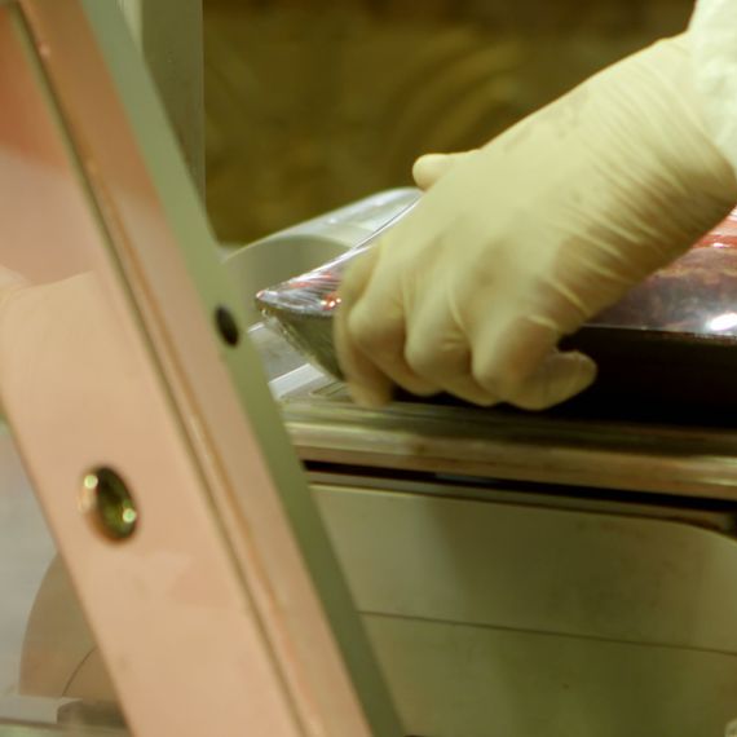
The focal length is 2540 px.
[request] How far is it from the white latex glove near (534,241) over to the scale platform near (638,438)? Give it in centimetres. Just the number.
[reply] 10
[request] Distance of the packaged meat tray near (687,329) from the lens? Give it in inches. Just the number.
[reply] 41
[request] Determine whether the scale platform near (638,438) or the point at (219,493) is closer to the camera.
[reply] point at (219,493)
